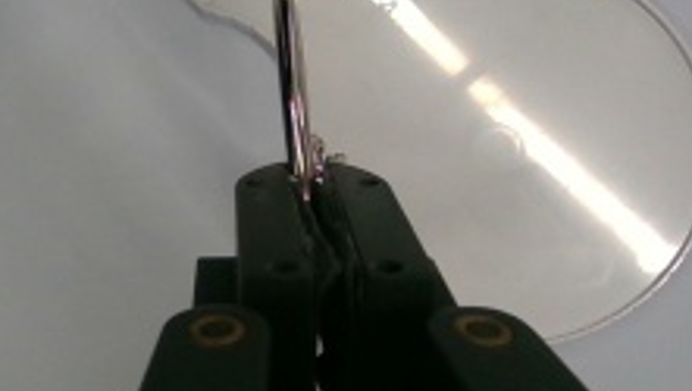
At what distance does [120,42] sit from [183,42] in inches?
1.26

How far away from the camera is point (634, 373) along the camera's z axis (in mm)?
311

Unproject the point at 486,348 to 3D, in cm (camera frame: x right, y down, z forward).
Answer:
(1.4, 1.6, 7.2)

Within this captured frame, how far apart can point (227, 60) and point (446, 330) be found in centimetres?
26.4

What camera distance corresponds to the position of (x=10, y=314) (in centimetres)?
32.3

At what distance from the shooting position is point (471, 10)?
1.013 ft

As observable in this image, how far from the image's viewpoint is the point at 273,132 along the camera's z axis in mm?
317

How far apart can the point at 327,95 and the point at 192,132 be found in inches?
2.64

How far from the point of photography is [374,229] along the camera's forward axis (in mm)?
92

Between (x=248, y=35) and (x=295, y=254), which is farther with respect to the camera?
(x=248, y=35)

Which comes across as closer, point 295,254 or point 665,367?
point 295,254

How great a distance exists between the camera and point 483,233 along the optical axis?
0.305 meters

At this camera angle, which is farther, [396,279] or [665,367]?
[665,367]

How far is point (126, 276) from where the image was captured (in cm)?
32.0

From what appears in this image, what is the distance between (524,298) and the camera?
11.93 inches

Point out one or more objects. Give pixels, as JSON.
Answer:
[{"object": "clear stand", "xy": [530, 120]}]

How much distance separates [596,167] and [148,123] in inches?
7.95

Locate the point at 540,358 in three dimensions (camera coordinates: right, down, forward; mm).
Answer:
(19, 16, 71)
